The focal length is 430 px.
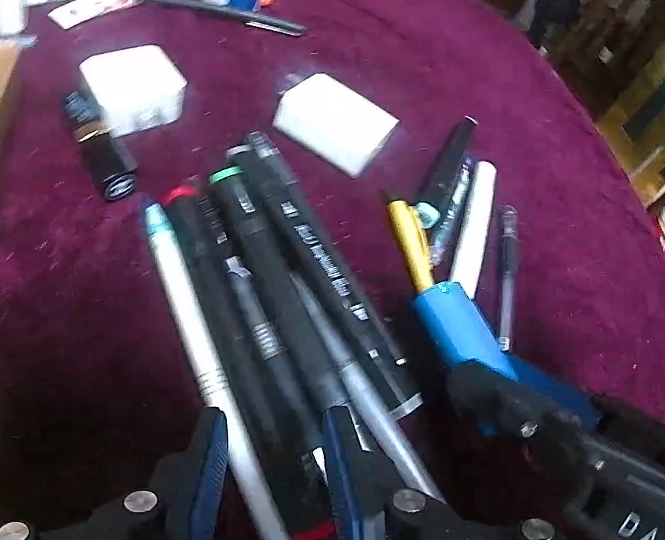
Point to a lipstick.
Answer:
[99, 148]

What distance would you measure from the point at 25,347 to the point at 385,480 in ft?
0.429

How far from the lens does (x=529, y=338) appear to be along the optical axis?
230mm

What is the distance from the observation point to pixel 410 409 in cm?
16.0

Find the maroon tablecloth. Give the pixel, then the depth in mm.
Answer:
(539, 127), 420 mm

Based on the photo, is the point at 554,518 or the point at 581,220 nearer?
the point at 554,518

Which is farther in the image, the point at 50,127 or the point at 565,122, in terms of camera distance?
the point at 565,122

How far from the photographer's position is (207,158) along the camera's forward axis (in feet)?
0.680

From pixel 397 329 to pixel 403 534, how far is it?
5.12 inches

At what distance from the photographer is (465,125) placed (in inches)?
12.40

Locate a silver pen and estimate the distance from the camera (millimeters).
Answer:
(195,338), 143 millimeters

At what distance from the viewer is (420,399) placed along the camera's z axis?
179 millimetres

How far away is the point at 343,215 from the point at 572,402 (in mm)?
142

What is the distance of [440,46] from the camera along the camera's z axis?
17.20 inches

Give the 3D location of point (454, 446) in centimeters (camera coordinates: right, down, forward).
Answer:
(5.5, 7.6, 17.4)

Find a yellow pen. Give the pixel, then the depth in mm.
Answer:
(410, 239), 220 mm

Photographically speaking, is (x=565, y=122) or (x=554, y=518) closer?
(x=554, y=518)

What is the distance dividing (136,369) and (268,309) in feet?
0.176

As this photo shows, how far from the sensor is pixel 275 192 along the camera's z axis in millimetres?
190

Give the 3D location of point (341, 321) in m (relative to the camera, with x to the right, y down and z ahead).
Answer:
(0.004, 0.020, 0.166)

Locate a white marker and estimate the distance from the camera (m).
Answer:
(470, 226), 0.243 m

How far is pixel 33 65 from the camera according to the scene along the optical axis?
20.3 centimetres
